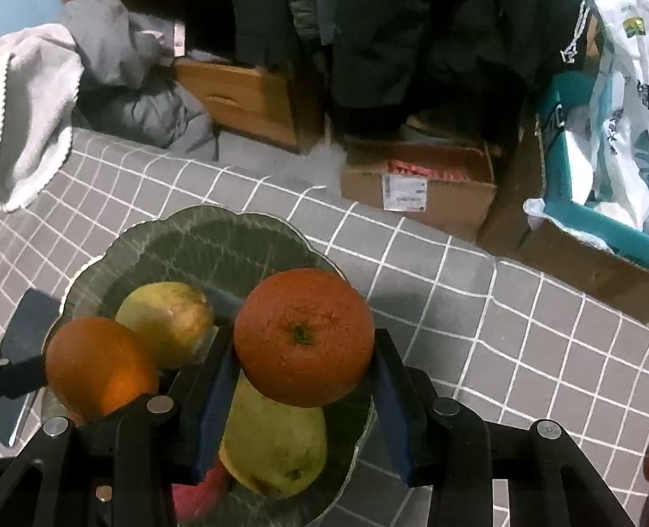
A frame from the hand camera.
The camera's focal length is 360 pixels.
From the camera's point of view, how much farther is pixel (308,127) than pixel (133,88)?

Approximately 150 mm

From the camera's point of view, how much farther is pixel (318,123) than pixel (106,411)?

Approximately 651 mm

From the camera's point of view, how much farther is pixel (215,97) than pixel (64,355)?

Approximately 622 mm

Pixel (255,105) — depth?

Approximately 717 mm

Estimate how far pixel (308,127) lies from pixel (64,355) in the physical scene.

Approximately 729 mm

I'm wondering how far pixel (318,123) is from pixel (255,105).

Approximately 151 mm

